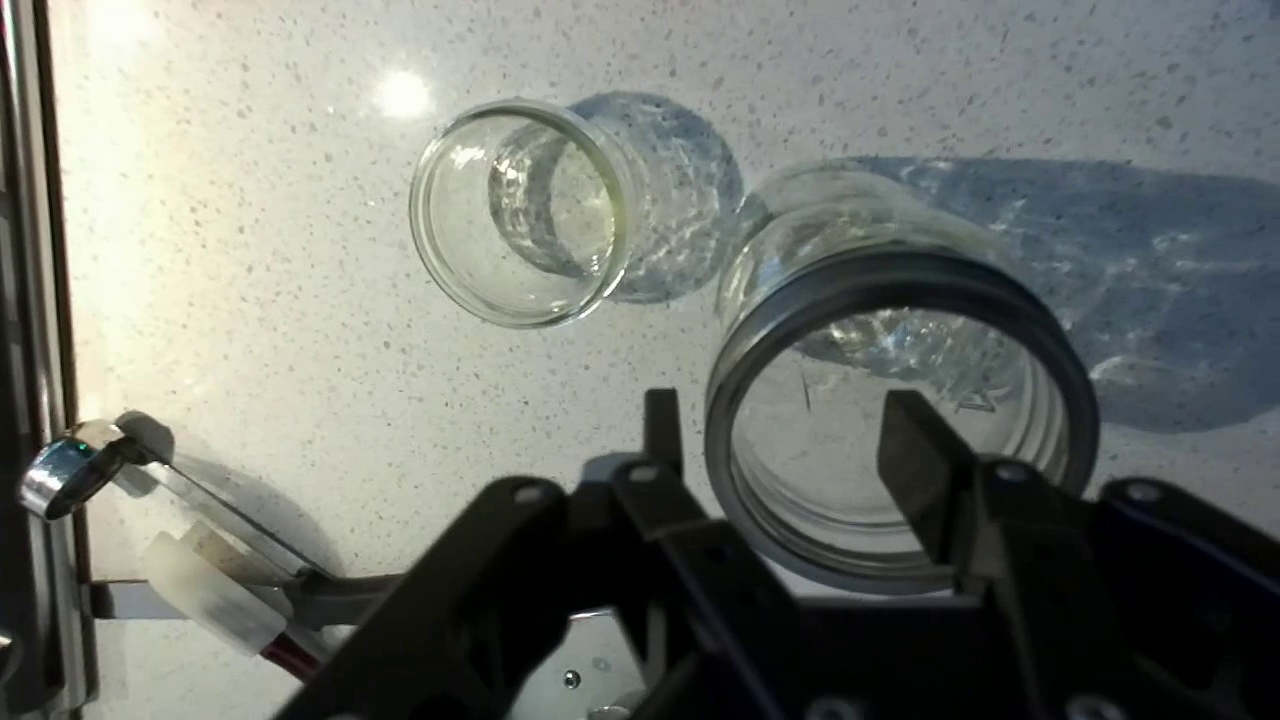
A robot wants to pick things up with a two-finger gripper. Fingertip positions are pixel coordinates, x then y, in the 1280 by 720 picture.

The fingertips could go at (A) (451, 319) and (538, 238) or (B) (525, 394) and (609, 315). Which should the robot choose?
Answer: A

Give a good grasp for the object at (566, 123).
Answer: [[571, 256], [611, 318]]

